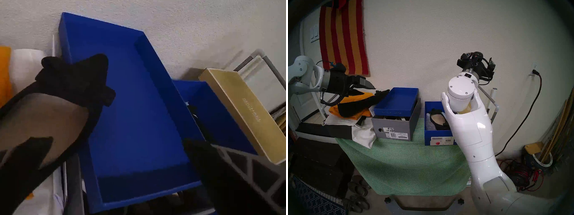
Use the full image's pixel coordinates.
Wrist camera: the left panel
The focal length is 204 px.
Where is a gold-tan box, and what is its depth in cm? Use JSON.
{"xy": [249, 113], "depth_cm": 47.4}
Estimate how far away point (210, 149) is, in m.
0.087
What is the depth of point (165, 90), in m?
0.349
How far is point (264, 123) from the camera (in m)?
0.473
